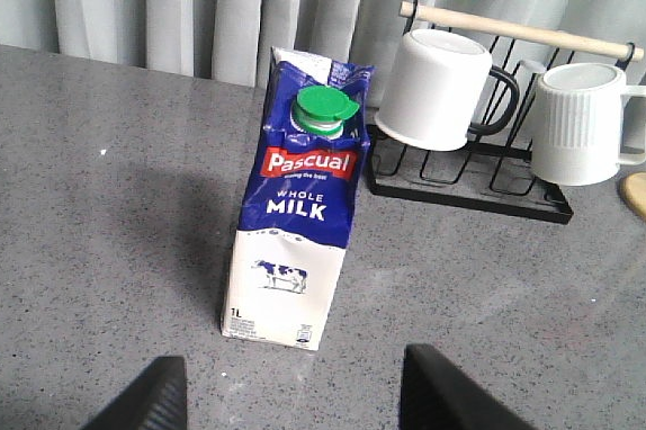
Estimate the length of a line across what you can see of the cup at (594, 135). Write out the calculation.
Physical size ≈ 11.5 cm
Endpoints: (594, 182), (596, 63)
Size in pixels = √((596 − 594)² + (182 − 63)²) = 119 px
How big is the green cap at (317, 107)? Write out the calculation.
Physical size ≈ 3.0 cm
Endpoints: (297, 97), (343, 120)
Size in pixels = √((343 − 297)² + (120 − 97)²) = 51 px
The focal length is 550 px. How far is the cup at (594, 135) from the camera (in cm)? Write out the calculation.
Depth = focal length × physical size ÷ size in pixels = 550 × 11.5 ÷ 119 = 53.2 cm
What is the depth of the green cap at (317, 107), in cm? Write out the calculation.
Depth = focal length × physical size ÷ size in pixels = 550 × 3.0 ÷ 51 = 32.4 cm
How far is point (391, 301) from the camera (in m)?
0.485
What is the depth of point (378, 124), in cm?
55.3
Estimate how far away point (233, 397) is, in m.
0.381
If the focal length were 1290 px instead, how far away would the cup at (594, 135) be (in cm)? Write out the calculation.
Depth = focal length × physical size ÷ size in pixels = 1290 × 11.5 ÷ 119 = 124.7 cm
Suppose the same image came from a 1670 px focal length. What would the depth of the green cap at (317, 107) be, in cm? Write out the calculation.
Depth = focal length × physical size ÷ size in pixels = 1670 × 3.0 ÷ 51 = 98.2 cm
